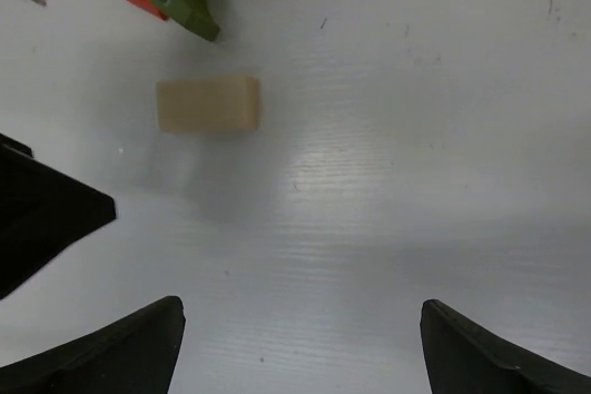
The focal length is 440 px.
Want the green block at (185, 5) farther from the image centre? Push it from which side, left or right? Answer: Right
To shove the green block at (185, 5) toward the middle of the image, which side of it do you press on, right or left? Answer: Left
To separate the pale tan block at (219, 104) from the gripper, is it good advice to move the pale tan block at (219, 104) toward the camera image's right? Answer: No
